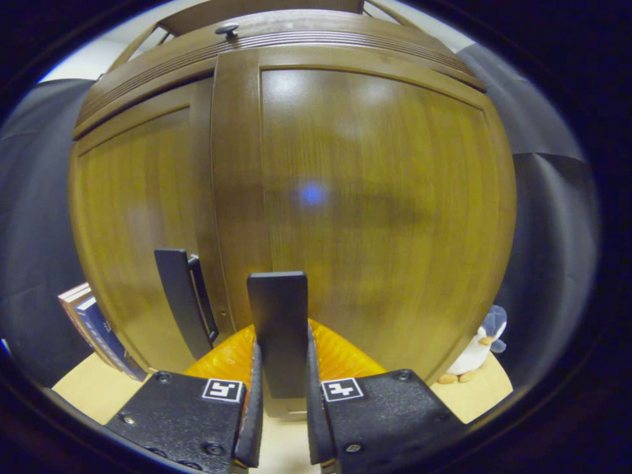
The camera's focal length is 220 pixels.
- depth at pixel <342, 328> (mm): 147
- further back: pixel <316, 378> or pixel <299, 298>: pixel <299, 298>
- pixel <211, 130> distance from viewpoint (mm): 105
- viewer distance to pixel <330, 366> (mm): 75
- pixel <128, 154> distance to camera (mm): 108
